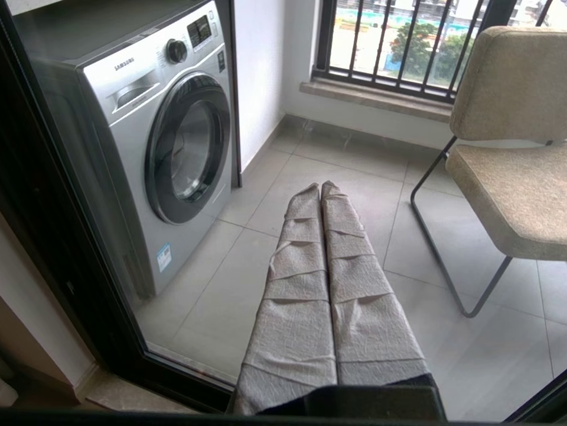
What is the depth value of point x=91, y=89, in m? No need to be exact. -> ~0.79 m.
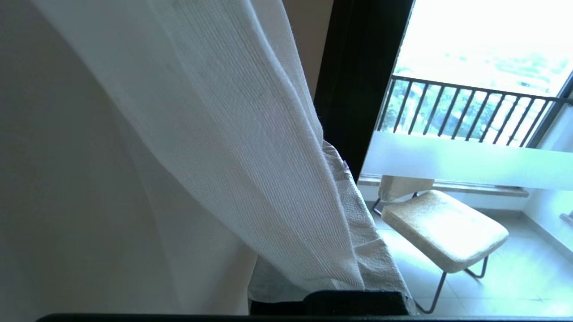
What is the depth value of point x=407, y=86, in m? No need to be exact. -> ~2.07 m.
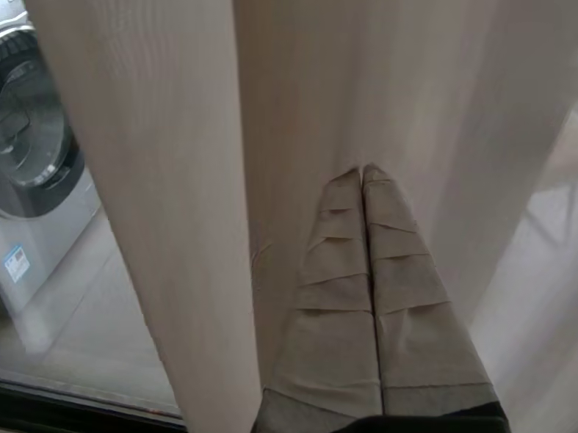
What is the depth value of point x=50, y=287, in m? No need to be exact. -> ~1.41 m.
